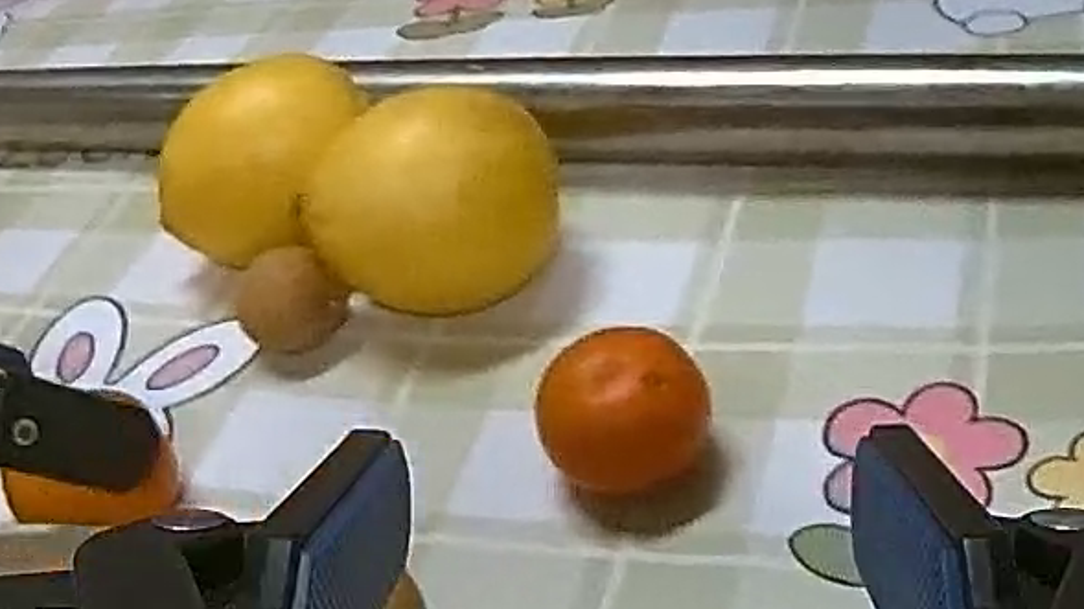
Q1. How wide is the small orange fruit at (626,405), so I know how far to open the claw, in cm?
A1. My estimate is 3 cm.

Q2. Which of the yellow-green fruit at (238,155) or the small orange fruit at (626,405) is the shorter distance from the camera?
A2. The small orange fruit is the nearer one.

